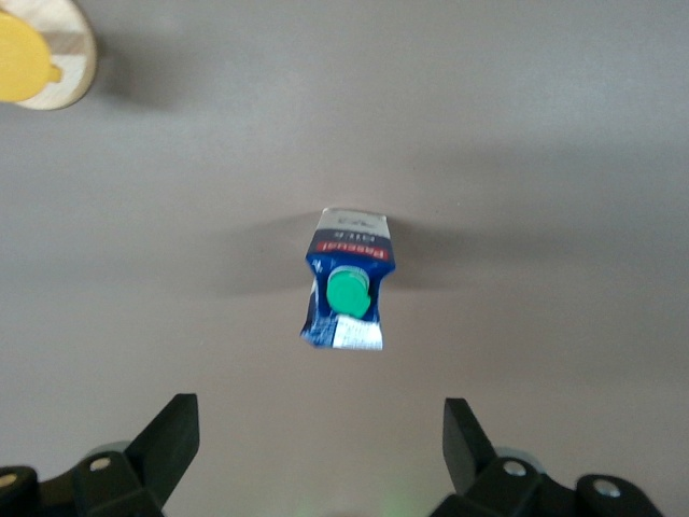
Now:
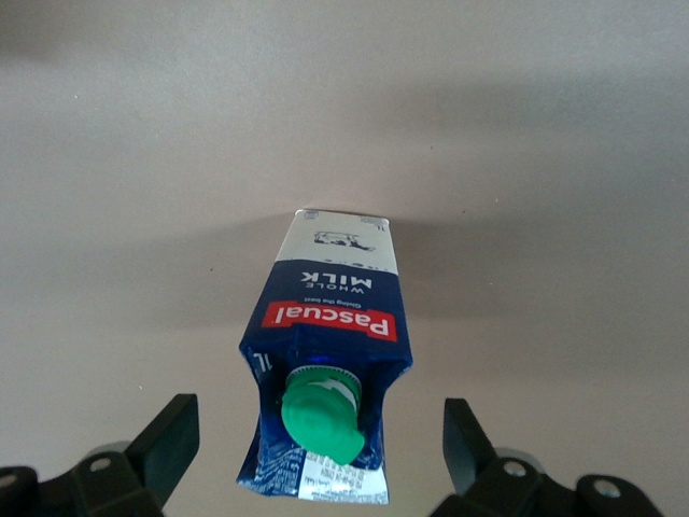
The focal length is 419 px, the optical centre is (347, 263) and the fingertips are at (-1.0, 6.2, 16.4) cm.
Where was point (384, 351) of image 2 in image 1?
[381, 263]
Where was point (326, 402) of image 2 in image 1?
[350, 283]
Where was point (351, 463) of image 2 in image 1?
[363, 318]
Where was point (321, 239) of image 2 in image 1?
[342, 221]
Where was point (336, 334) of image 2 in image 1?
[355, 255]
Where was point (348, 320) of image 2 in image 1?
[361, 250]
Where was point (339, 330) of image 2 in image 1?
[357, 253]
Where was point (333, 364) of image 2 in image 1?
[354, 268]
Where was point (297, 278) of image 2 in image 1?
[331, 235]
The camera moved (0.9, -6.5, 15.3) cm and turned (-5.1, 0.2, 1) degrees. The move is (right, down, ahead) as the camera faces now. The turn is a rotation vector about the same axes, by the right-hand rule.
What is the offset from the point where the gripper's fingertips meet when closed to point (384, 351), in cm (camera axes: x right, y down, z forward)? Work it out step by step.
In image 1: (381, 263)
Lens distortion: small
With the camera's turn undone = (381, 263) rotated by (5.1, -0.2, -1) degrees = (379, 225)
Disparity in y = 225 − 351 = -126 px
Pixels from centre = 225 − 263 = -38 px
Depth = (focal length × move down − pixels from centre × move ahead) / disparity = (419 × (-6.5) − (-38) × 15.3) / (-126) = (-2723.5 − (-581.4)) / (-126) = -2142.1 / (-126) = 17.0 cm
Right of the camera = (x − centre x) × depth / focal length = (384 − 347) × 17.0 / 419 = 1.5 cm
Down from the camera = (y − centre y) × depth / focal length = (351 − 263) × 17.0 / 419 = 3.6 cm
From the fingertips = (right, down, depth) − fingertips = (1.5, 3.6, 17.0) − (-1.0, 6.2, 16.4) = (2.5, -2.6, 0.6) cm
Between the fingers? no
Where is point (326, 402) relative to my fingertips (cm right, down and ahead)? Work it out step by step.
In image 1: (350, 283)
Lens distortion: small
With the camera's turn undone = (350, 283) rotated by (5.1, -0.2, -1) degrees = (349, 246)
Disparity in y = 246 − 402 = -156 px
Pixels from centre = 246 − 263 = -17 px
Depth = (focal length × move down − pixels from centre × move ahead) / disparity = (419 × (-6.5) − (-17) × 15.3) / (-156) = (-2723.5 − (-260.1)) / (-156) = -2463.4 / (-156) = 15.8 cm
Right of the camera = (x − centre x) × depth / focal length = (326 − 347) × 15.8 / 419 = -0.8 cm
Down from the camera = (y − centre y) × depth / focal length = (402 − 263) × 15.8 / 419 = 5.2 cm
From the fingertips = (right, down, depth) − fingertips = (-0.8, 5.2, 15.8) − (-1.0, 6.2, 16.4) = (0.2, -1.0, -0.6) cm
Between the fingers? yes
